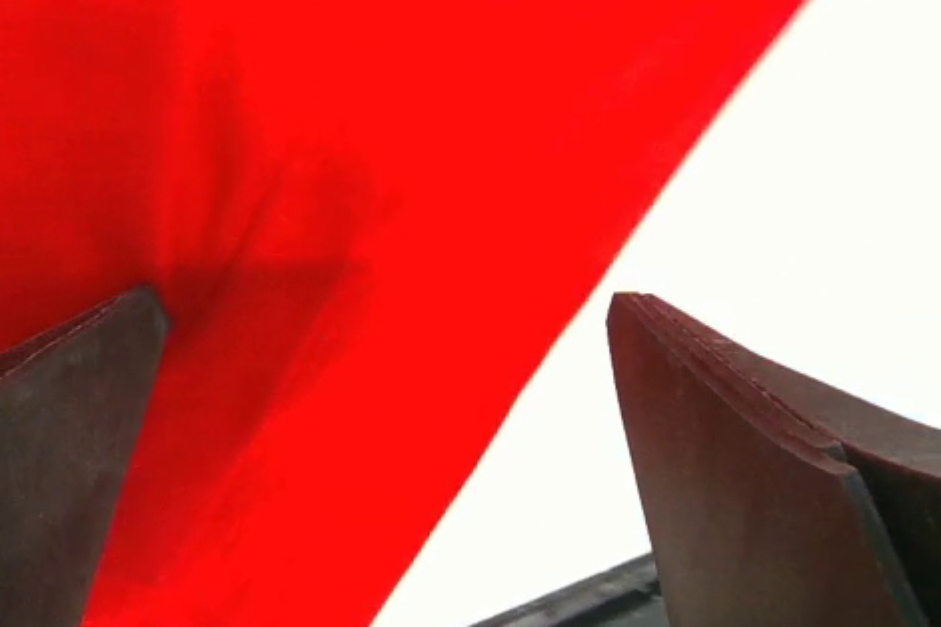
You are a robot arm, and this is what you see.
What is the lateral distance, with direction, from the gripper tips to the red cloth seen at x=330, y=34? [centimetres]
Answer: left by 1.1 centimetres
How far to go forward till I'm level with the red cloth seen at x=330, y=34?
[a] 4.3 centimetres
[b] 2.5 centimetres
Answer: a
